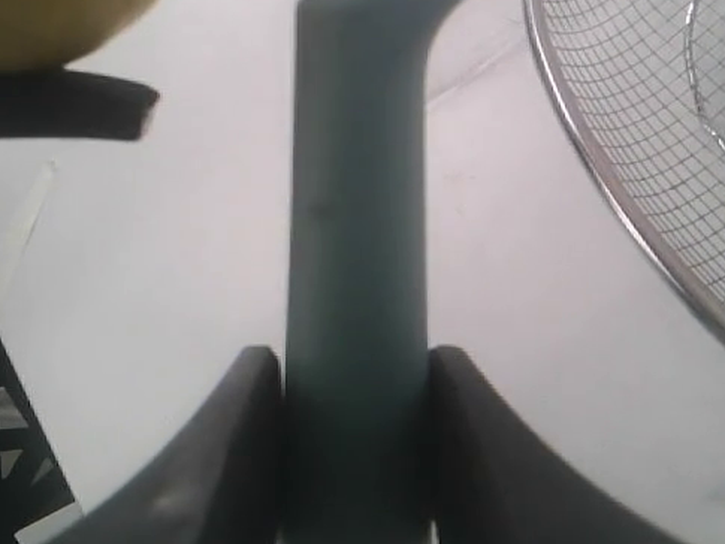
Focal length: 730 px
Prompt: Please tell me the depth of the point at (144, 317) as seen from the camera. Answer in a sentence.
Response: The point at (144, 317) lies at roughly 35.8cm from the camera.

Prompt: What distance is the point at (115, 198) from the camera at? Answer in a sentence.
Response: The point at (115, 198) sits 37.9cm from the camera.

Prompt: Depth to the point at (136, 156), please. Answer in a sentence.
Response: The distance between the camera and the point at (136, 156) comes out to 37.8cm.

Prompt: Report the depth value at the point at (549, 420). Answer in a sentence.
Response: The point at (549, 420) appears at a camera distance of 27.1cm.

Prompt: Check whether the point at (159, 133) lies at a greater depth than the point at (402, 496). (Y/N)
Response: Y

Prompt: Between the point at (136, 156) and the point at (159, 133), how far is it? Answer in a sentence.
Response: The distance of the point at (159, 133) from the point at (136, 156) is about 1.7cm.

